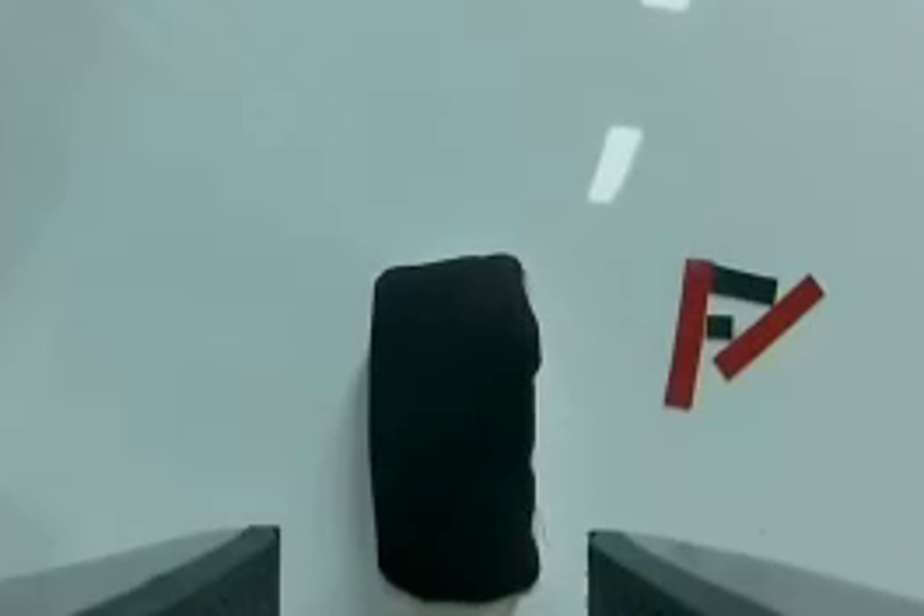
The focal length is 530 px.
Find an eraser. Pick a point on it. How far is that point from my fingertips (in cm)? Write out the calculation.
Where the fingertips would meet: pixel (385, 513), depth ≈ 10.7 cm
Eraser: pixel (456, 428), depth ≈ 16.2 cm
Ahead = object depth − fingertip depth = 16.2 − 10.7 = 5.5 cm
Right of the fingertips ≈ 1.9 cm
Down from the fingertips ≈ -0.1 cm
Straight-line distance = √(ahead² + right² + down²) = √(5.5² + 1.9² + (-0.1)²) = 5.8 cm
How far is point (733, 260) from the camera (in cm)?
18.8
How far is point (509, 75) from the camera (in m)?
0.226
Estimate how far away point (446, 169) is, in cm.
22.2
